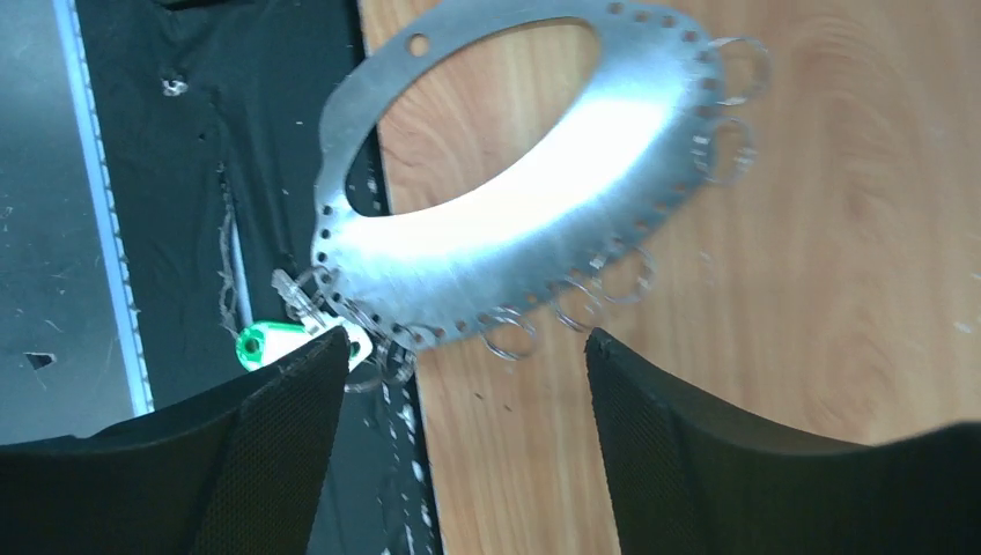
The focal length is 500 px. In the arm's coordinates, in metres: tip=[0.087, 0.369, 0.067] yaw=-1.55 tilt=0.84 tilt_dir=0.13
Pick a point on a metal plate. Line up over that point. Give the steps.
Metal plate: at (444, 263)
Going straight down, the gripper lands at: (485, 319)
Offset right in the image: about -0.017 m
Offset up in the image: about 0.022 m
Image right, in the arm's axes = (cos(yaw), sin(yaw)) = (cos(-1.55), sin(-1.55)) = (0.021, -1.000)
Image up, in the arm's axes = (-sin(yaw), cos(yaw)) = (1.000, 0.021)
Move = offset right * image right + offset up * image up = -0.017 * (0.021, -1.000) + 0.022 * (1.000, 0.021) = (0.022, 0.017) m
Goal = tip + move = (0.087, 0.369) + (0.022, 0.017) = (0.109, 0.386) m
Length of the move = sqrt(0.022^2 + 0.017^2) = 0.028 m
Lined up before the move (within 0.02 m)? 0.028 >= 0.02, so no
